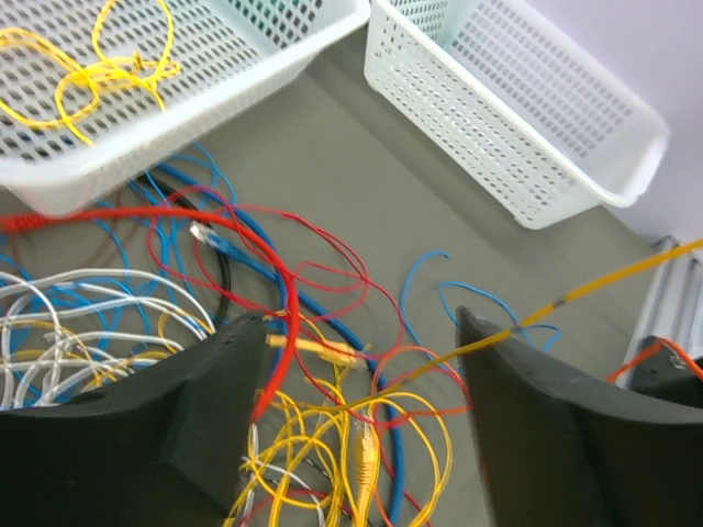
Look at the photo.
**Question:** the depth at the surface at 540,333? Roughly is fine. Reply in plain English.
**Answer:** Depth: 409 millimeters.

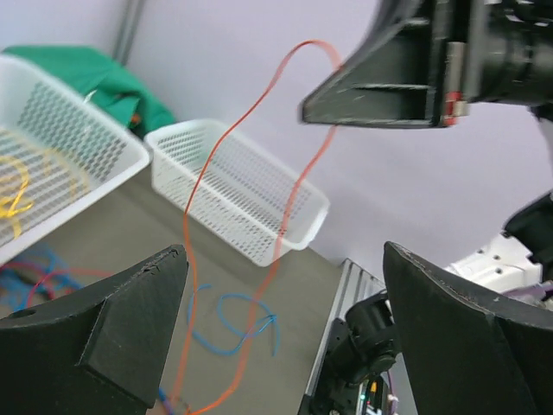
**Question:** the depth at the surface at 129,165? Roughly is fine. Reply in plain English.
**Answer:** Depth: 550 millimeters.

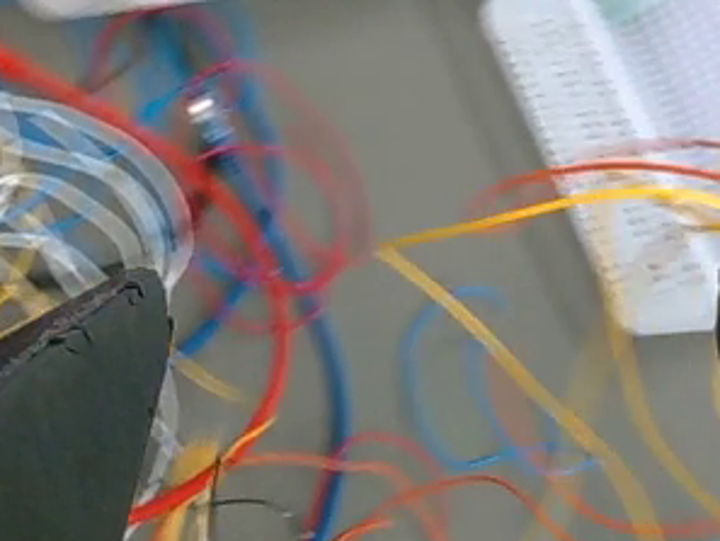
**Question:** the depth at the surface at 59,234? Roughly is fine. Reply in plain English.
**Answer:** Depth: 430 millimeters.

